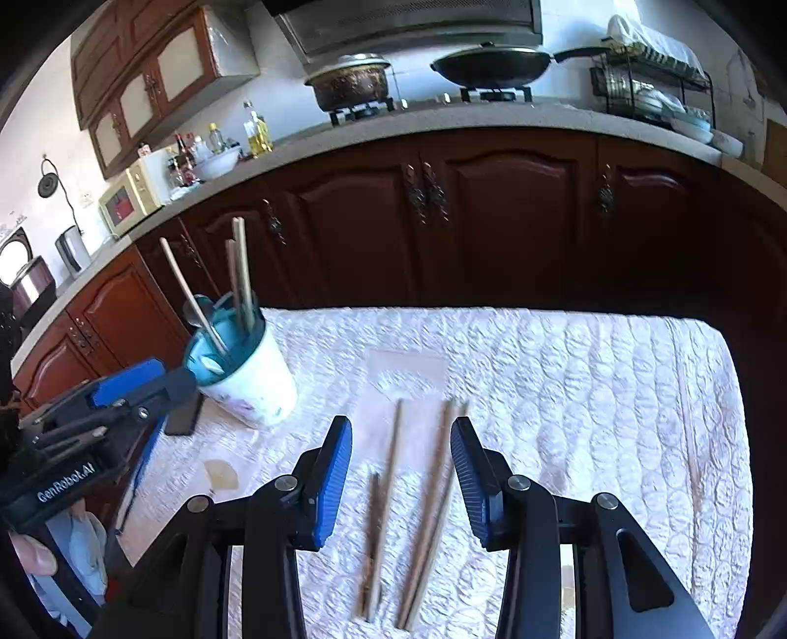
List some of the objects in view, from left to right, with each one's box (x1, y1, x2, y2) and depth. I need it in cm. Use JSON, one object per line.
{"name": "wooden chopstick", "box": [160, 237, 228, 357], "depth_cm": 33.6}
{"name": "metal spoon", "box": [182, 294, 214, 328], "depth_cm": 31.6}
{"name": "white bowl", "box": [194, 146, 241, 181], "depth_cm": 67.9}
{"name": "wooden chopstick", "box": [225, 239, 243, 329], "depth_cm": 28.5}
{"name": "cooking oil bottle", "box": [243, 101, 273, 157], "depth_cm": 82.8}
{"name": "gas stove", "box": [329, 96, 394, 127], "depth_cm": 73.4}
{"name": "wooden chopstick", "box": [366, 399, 403, 622], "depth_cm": 20.0}
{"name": "wooden chopstick", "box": [395, 398, 454, 629], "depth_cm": 22.0}
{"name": "wooden chopstick", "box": [403, 401, 469, 632], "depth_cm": 22.5}

